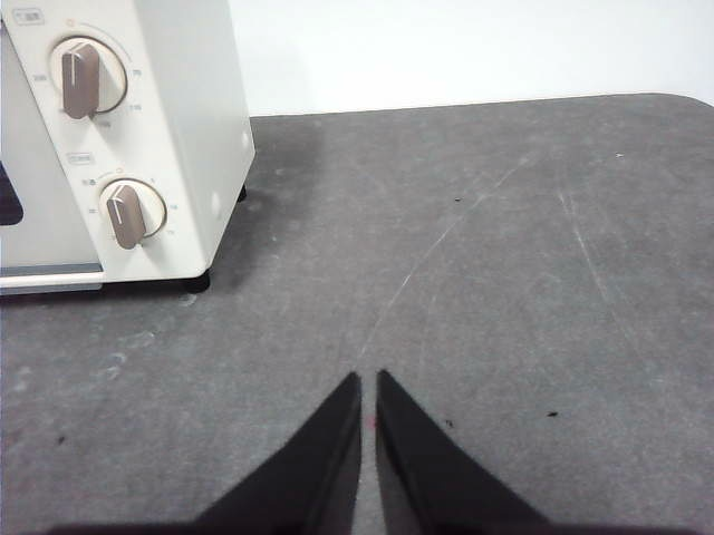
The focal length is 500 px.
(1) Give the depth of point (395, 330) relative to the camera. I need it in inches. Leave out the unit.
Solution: 12.4
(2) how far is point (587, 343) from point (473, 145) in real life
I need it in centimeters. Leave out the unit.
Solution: 33.2
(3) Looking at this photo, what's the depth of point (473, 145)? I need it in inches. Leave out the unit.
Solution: 22.6
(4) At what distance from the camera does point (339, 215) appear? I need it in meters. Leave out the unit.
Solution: 0.445
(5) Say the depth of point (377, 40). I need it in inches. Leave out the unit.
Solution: 25.5
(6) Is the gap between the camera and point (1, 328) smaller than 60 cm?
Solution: Yep
